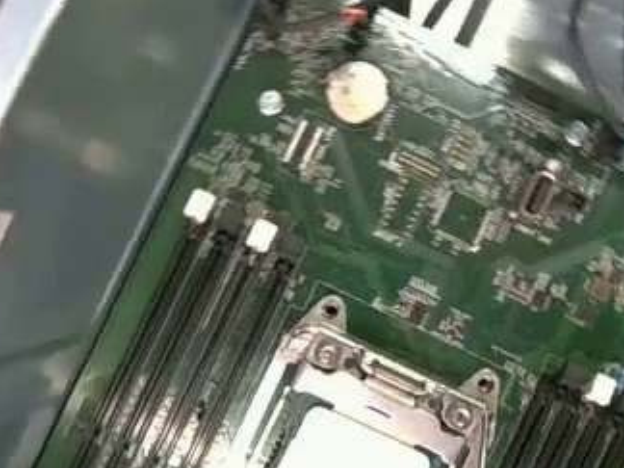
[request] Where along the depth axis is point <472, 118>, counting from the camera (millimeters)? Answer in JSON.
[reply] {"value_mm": 249}
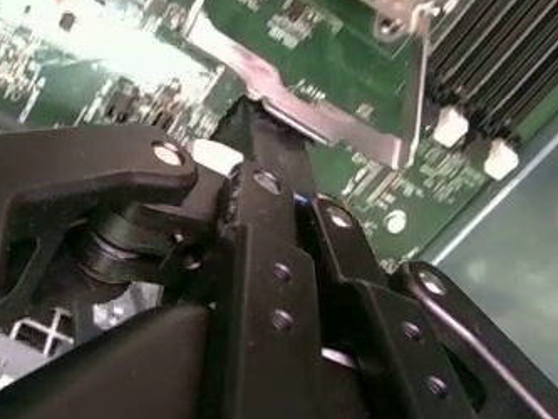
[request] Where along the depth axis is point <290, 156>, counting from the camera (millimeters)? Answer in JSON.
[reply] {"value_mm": 150}
